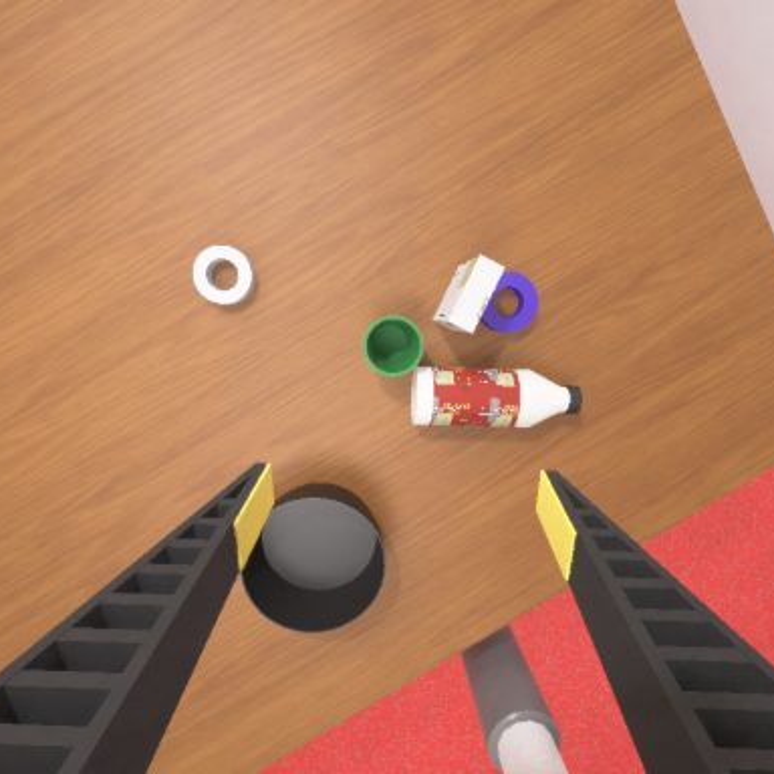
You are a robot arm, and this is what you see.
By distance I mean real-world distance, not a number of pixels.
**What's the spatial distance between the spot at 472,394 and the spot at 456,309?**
approx. 94 millimetres

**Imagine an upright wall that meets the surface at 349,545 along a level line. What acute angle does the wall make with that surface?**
approx. 90°

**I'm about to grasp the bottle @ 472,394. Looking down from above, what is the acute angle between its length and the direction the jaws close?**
approx. 1°

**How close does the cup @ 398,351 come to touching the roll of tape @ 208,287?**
approx. 125 millimetres

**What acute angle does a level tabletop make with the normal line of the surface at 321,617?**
approx. 3°

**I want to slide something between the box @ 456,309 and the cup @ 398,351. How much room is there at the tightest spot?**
approx. 23 millimetres

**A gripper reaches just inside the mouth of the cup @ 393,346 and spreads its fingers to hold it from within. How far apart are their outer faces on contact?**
approx. 50 millimetres

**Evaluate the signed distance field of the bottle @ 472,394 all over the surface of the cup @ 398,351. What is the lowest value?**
approx. 7 millimetres

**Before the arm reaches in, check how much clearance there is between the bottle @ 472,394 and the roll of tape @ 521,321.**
approx. 38 millimetres

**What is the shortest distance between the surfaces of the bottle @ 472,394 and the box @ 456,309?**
approx. 37 millimetres

